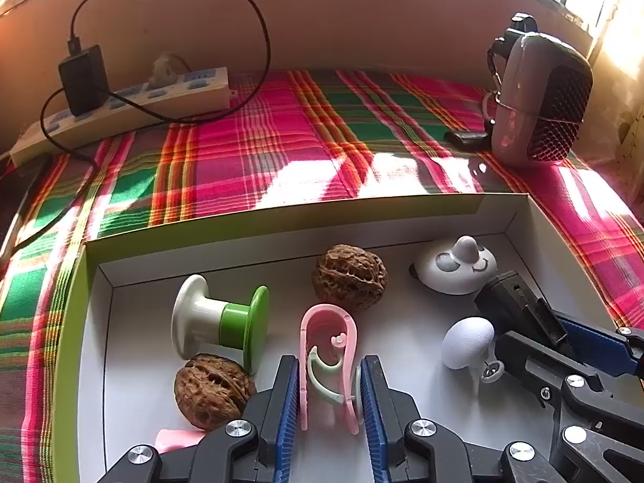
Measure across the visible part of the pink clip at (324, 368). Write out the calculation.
Actual span ≈ 1.9 cm
Endpoints: (300, 368), (353, 368)
Apparent span = 353 − 300 = 53 px
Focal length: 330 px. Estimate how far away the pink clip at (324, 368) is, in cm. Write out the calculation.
Distance from the camera = focal length × actual span ÷ apparent span = 330 × 1.9 ÷ 53 = 11.8 cm
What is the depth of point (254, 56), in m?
0.329
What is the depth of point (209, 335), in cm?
11.1
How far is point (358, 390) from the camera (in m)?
0.111
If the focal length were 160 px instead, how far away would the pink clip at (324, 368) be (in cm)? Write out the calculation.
Distance from the camera = focal length × actual span ÷ apparent span = 160 × 1.9 ÷ 53 = 5.7 cm
